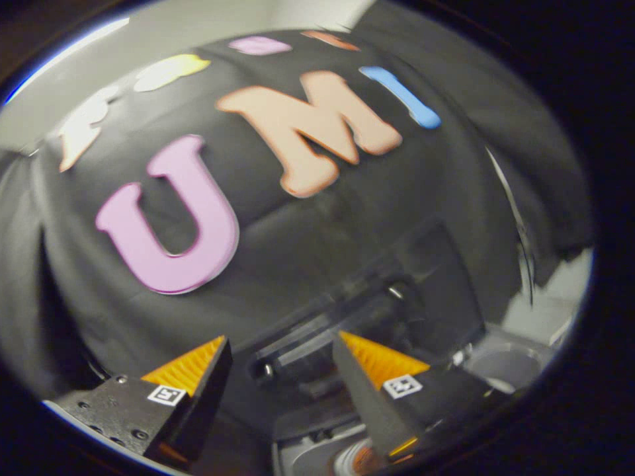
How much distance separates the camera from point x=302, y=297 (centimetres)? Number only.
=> 38.6
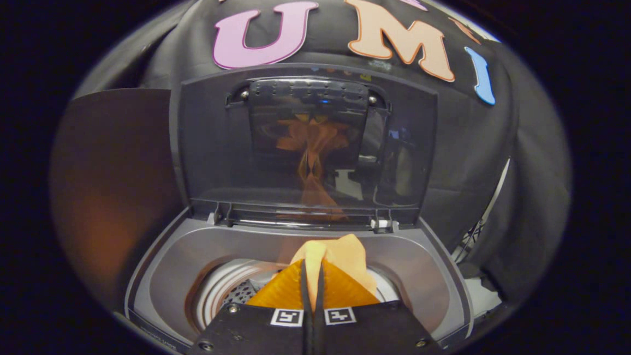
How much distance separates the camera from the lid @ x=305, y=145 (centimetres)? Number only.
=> 20.0
